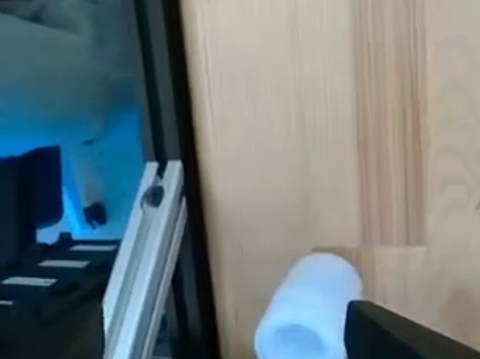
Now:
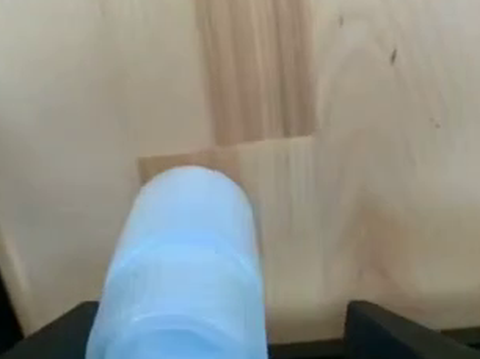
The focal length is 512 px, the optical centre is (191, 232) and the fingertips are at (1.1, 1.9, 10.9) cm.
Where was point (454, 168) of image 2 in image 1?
out of view
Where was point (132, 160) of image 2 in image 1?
[309, 246]
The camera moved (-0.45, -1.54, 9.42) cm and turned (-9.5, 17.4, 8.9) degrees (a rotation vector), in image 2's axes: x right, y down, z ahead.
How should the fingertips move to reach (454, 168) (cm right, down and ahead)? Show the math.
Same point in image 1: out of view, so can't triangulate
Estimated depth ≈ 12.9 cm
Right of the camera = (x − centre x) × depth ÷ focal length = (454 − 191) × 12.9 ÷ 512 = 6.6 cm
Down from the camera = (y − centre y) × depth ÷ focal length = (168 − 232) × 12.9 ÷ 512 = -1.6 cm
From the fingertips = (right, down, depth) − fingertips = (6.6, -1.6, 12.9) − (1.1, 1.9, 10.9) = (5.5, -3.5, 2.0) cm
Between the fingers? no
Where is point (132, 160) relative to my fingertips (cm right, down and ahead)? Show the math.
Same point in image 1: (309, 246)
Lens distortion: small
Corrected for the turn = (309, 246) rotated by (9.5, -17.4, -8.9) degrees = (146, 155)
Parallax in x = 146 − 132 = 14 px
Pixels from centre = 146 − 191 = -45 px
Depth = (focal length × move right − pixels from centre × move ahead) ÷ parallax = (512 × (-0.45) − (-45) × 9.42) ÷ 14 = (-230.4 − (-423.9)) ÷ 14 = 193.5 ÷ 14 = 13.8 cm
Right of the camera = (x − centre x) × depth ÷ focal length = (132 − 191) × 13.8 ÷ 512 = -1.6 cm
Down from the camera = (y − centre y) × depth ÷ focal length = (160 − 232) × 13.8 ÷ 512 = -1.9 cm
From the fingertips = (right, down, depth) − fingertips = (-1.6, -1.9, 13.8) − (1.1, 1.9, 10.9) = (-2.7, -3.8, 2.9) cm
Between the fingers? no
